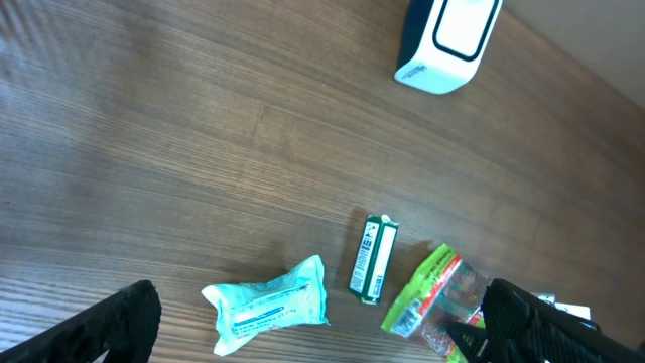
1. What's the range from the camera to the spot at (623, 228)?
Around 639 millimetres.
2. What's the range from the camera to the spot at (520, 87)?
Around 516 millimetres.
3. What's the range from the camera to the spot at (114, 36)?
Around 301 millimetres.
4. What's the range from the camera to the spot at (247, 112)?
Around 349 millimetres.
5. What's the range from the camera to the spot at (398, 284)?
Around 430 millimetres.
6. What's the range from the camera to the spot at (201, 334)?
Around 334 millimetres.
